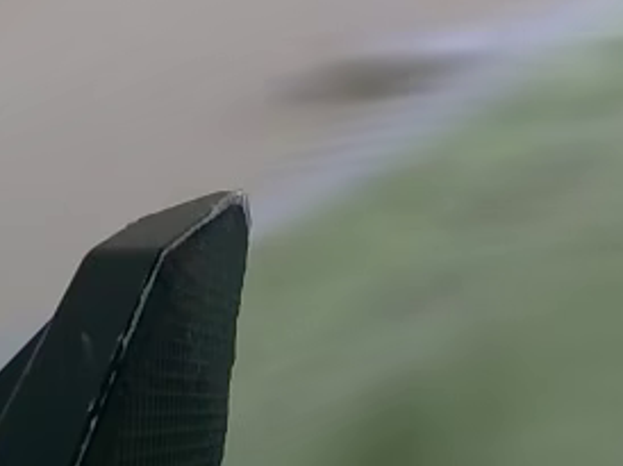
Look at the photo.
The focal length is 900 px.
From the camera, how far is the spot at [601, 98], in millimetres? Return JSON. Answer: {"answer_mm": 205}
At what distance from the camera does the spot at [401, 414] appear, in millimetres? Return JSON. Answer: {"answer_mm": 145}
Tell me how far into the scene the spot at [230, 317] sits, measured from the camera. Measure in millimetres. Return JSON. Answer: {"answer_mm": 99}
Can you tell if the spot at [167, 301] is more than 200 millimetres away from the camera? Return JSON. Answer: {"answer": false}
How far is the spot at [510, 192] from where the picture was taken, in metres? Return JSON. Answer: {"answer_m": 0.185}
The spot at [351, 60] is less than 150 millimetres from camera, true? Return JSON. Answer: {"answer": false}
